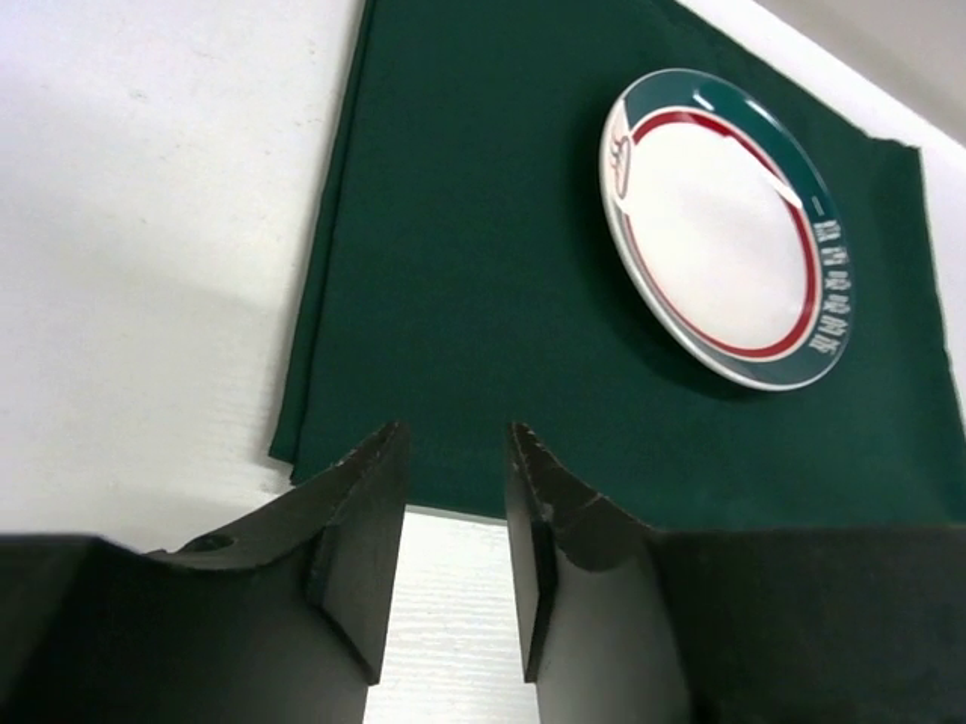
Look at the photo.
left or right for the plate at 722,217 right
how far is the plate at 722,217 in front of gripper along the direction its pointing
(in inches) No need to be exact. approx. 8 inches
